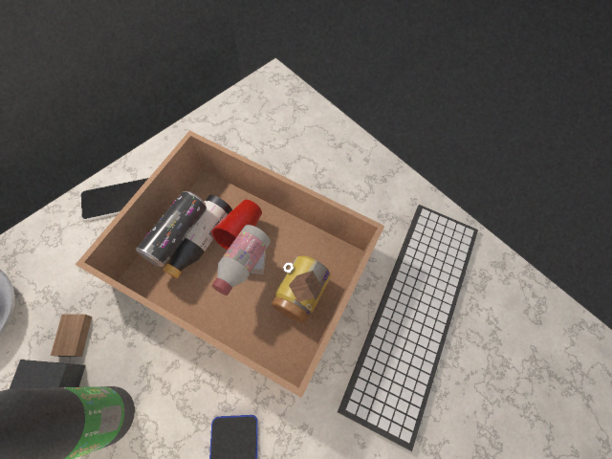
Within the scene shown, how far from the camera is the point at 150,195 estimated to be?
24.62 inches

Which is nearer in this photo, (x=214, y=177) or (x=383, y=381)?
(x=383, y=381)

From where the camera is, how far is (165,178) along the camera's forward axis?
64.3cm

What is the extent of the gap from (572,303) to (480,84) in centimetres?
162.8

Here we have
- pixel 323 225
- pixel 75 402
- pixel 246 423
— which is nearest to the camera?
pixel 75 402

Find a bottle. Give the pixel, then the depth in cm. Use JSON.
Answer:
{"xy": [240, 258], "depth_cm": 55.8}

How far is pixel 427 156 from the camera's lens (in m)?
1.727

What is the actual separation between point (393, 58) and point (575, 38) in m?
1.164

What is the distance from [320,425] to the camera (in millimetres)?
581

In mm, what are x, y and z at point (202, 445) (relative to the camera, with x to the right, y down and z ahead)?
(-166, 345, 562)

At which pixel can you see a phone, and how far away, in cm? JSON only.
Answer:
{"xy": [108, 199], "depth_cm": 71.5}

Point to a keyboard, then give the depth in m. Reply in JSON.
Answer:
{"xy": [409, 329], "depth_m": 0.637}

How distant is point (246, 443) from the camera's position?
559 millimetres

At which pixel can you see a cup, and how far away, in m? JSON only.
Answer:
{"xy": [236, 223], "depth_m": 0.623}

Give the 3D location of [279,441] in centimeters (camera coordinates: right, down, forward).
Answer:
(-4.3, 34.3, 56.9)

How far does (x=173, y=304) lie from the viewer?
0.644 m

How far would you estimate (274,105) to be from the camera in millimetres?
845

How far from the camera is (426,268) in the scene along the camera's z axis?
2.238ft

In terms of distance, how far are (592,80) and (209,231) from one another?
2402mm

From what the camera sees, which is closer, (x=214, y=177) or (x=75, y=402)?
(x=75, y=402)

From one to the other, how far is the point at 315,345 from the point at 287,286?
0.124 m
